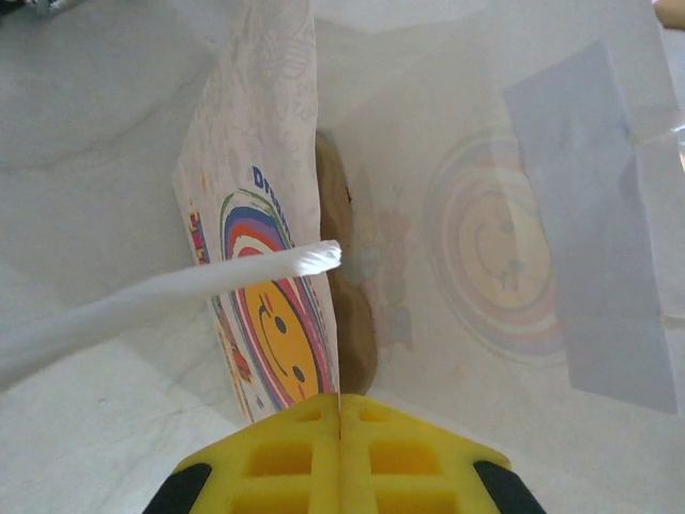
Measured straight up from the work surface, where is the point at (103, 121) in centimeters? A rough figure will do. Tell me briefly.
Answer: It's 0cm up.
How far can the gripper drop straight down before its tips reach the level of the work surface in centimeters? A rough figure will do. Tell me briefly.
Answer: The drop is 26cm.
